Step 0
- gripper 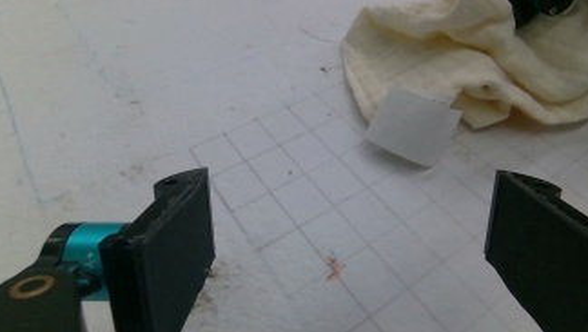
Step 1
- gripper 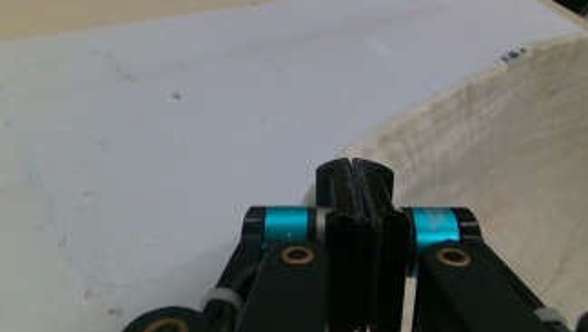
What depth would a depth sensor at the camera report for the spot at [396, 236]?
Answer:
7.9 centimeters
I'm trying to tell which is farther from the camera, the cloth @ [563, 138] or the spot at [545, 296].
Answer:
the cloth @ [563, 138]
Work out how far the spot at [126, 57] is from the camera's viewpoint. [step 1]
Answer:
28.2 centimeters
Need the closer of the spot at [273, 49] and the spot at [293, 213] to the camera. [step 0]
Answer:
the spot at [293, 213]
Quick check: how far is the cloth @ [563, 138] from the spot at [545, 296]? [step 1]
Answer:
10.7 centimeters
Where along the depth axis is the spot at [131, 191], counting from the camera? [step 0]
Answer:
18.8 centimeters
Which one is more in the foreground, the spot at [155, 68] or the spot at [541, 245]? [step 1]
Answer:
the spot at [541, 245]
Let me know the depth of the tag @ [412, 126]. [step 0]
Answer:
19.1 centimeters
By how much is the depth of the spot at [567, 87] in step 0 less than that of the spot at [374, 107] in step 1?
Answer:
8.9 centimeters
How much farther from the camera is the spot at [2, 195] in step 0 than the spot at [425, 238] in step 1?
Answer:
10.7 centimeters
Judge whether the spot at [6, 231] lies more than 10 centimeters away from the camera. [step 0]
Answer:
yes
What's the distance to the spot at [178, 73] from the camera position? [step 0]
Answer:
25.2 centimeters
